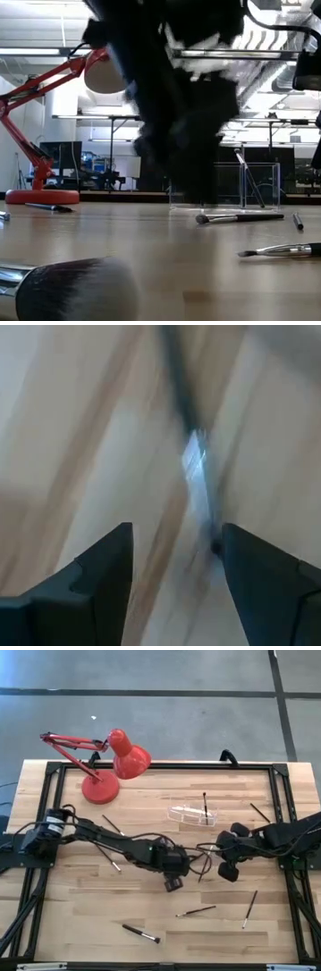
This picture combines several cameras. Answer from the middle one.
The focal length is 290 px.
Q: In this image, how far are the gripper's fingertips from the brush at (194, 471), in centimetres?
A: The brush at (194, 471) is located 3.1 centimetres from the end effector's fingertips.
